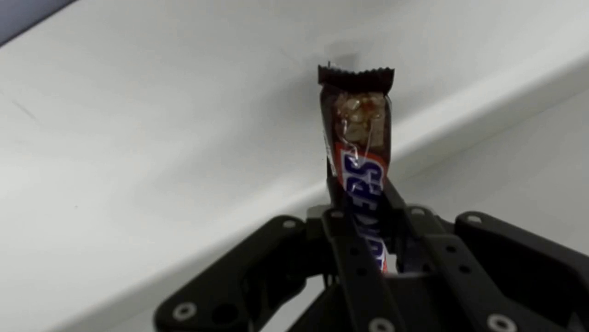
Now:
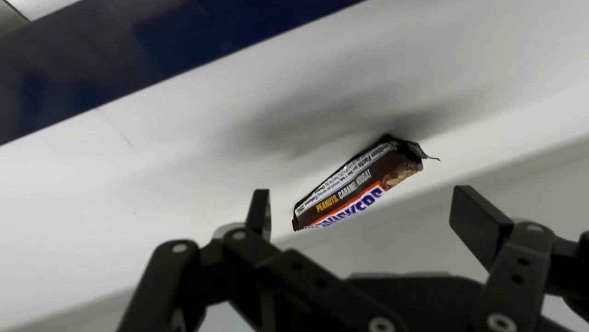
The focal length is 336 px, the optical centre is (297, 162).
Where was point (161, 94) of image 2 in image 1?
[41, 45]
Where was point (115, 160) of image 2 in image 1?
[23, 139]
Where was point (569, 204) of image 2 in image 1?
[557, 148]
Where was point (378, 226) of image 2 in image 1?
hidden
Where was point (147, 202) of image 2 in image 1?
[84, 190]
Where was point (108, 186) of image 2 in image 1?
[30, 174]
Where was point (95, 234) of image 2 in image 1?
[41, 236]
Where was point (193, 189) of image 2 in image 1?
[132, 170]
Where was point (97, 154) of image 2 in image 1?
out of view
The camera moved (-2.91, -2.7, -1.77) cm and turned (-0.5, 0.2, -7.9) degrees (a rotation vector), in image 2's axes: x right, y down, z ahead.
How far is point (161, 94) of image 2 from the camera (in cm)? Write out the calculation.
Same point in image 1: (41, 45)
Lens distortion: small
Corrected for the turn = (41, 45) rotated by (0.5, -0.2, 7.9) degrees = (57, 7)
Parallax in x = 57 - 161 = -104 px
Pixels from centre = 57 - 297 = -240 px
Depth = (focal length * move right - pixels from centre * move ahead) / parallax = (336 * (-2.91) - (-240) * (-1.77)) / (-104) = (-977.76 - 424.8) / (-104) = -1402.56 / (-104) = 13.5 cm
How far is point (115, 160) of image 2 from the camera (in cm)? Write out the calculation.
Same point in image 1: (23, 139)
Lens distortion: small
Corrected for the turn = (23, 139) rotated by (0.5, -0.2, 7.9) degrees = (27, 98)
Parallax in x = 27 - 115 = -88 px
Pixels from centre = 27 - 297 = -270 px
Depth = (focal length * move right - pixels from centre * move ahead) / parallax = (336 * (-2.91) - (-270) * (-1.77)) / (-88) = (-977.76 - 477.9) / (-88) = -1455.66 / (-88) = 16.5 cm
